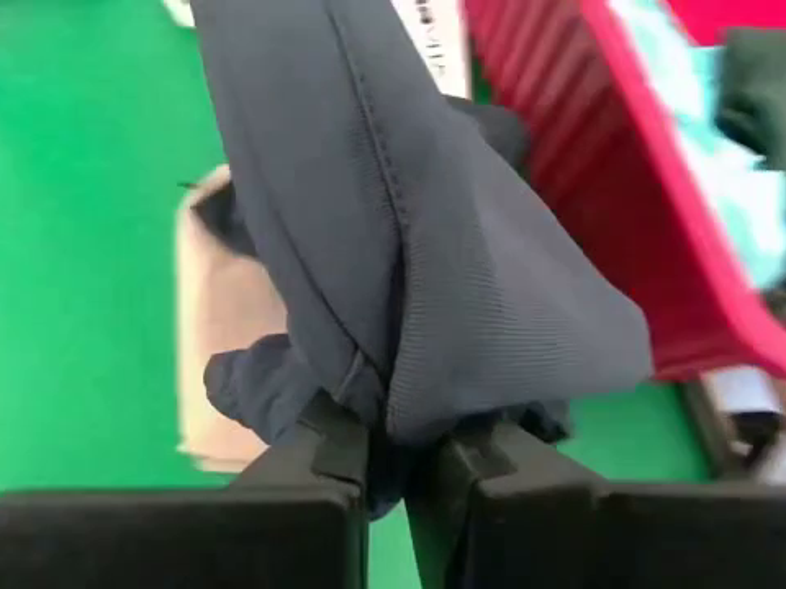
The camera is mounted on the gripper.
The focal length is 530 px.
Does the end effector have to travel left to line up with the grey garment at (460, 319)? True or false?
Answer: false
